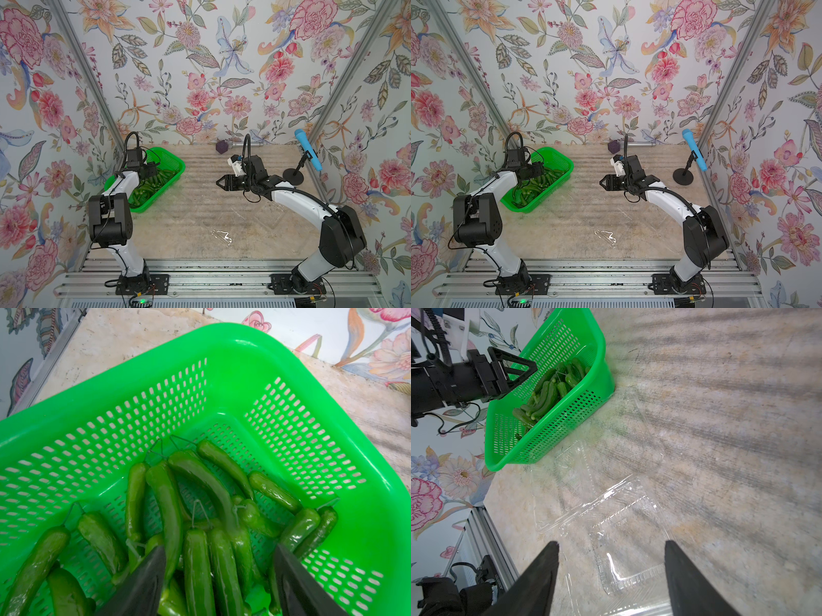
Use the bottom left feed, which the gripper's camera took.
the bright green perforated basket at (x=243, y=360) relative to gripper (millimeters): 22 right, 91 up, 129 forward
